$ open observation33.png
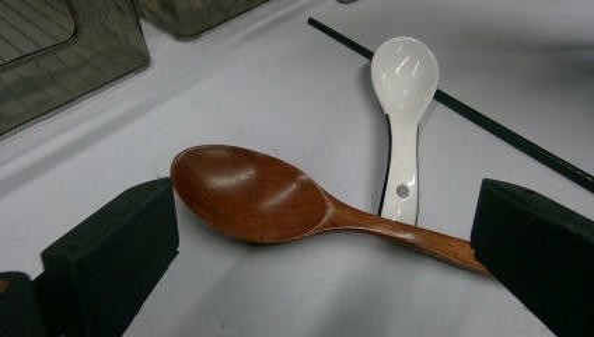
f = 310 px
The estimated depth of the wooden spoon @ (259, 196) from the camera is 13.2 cm.
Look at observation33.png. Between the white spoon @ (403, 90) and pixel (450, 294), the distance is 11.5 cm.
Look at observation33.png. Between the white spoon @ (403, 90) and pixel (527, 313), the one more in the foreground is pixel (527, 313).
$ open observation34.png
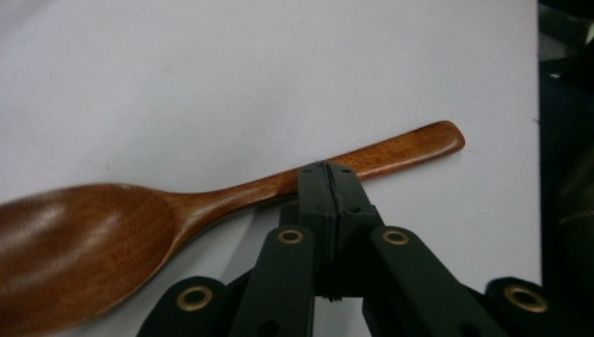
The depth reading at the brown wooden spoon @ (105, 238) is 7.9 cm.
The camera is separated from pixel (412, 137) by 12.9 cm.
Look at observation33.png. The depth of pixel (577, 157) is 18.1 cm.
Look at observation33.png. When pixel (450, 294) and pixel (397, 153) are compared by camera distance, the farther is pixel (397, 153).
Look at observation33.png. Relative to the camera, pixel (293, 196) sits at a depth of 13.2 cm.
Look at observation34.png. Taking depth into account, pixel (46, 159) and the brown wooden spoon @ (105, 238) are 5.6 cm apart.
